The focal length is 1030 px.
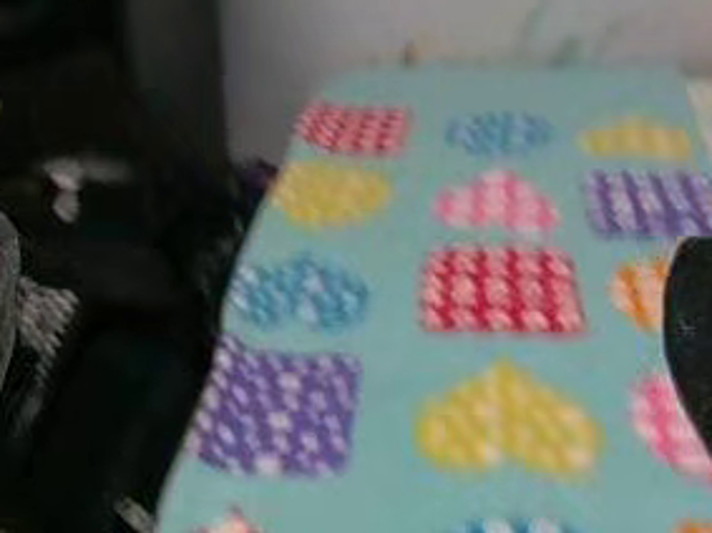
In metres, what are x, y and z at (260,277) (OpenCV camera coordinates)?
(-0.088, 0.009, 0.921)

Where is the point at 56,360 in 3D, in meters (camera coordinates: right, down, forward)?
(-0.337, 0.105, 1.134)

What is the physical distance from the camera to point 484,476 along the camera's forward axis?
70.4cm

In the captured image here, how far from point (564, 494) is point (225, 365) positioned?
27.5 centimetres

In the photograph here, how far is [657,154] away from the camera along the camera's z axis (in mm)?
1135

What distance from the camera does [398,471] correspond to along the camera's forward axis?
2.327 feet

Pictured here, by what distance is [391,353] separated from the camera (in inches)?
32.56

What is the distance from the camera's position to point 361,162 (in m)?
1.123

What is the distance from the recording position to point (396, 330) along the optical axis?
33.48 inches

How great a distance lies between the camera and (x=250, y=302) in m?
0.885

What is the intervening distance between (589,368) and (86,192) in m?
0.621

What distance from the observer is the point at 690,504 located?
26.68 inches

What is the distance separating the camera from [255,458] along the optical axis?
0.719m

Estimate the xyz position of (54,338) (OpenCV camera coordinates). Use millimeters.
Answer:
(-341, 80, 1134)

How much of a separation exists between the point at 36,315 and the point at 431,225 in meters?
0.466
